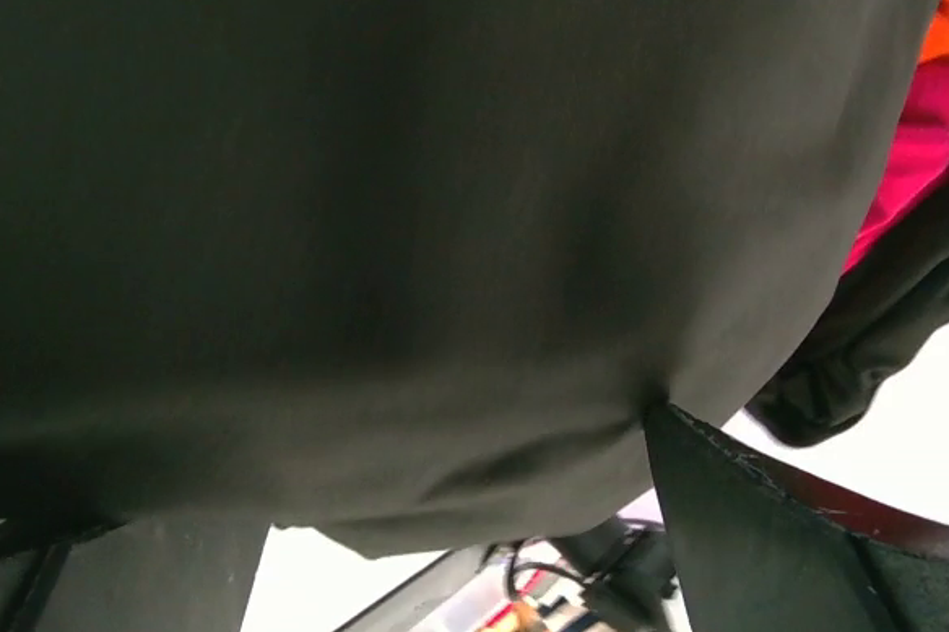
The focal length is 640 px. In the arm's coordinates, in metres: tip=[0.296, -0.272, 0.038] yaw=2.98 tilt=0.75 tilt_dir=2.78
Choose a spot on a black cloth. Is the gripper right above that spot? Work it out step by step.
Black cloth: at (918, 280)
Going straight down, the gripper lands at: (459, 410)
Offset right in the image ≈ 0.199 m
Offset up in the image ≈ -0.074 m, ignoring height (the point only appears above the landing spot because of the viewpoint)
Image right, in the arm's axes = (cos(yaw), sin(yaw)) = (cos(2.98), sin(2.98)) = (-0.987, 0.161)
Image up, in the arm's axes = (-sin(yaw), cos(yaw)) = (-0.161, -0.987)
Move = offset right · image right + offset up · image up = 0.199 · (-0.987, 0.161) + (-0.074) · (-0.161, -0.987) = (-0.184, 0.105) m
New position = tip + move = (0.296, -0.272) + (-0.184, 0.105) = (0.112, -0.167) m
Length of the move = √((-0.184)² + 0.105²) = 0.212 m
Lined up (within 0.02 m)? 0.212 ≥ 0.02, so no
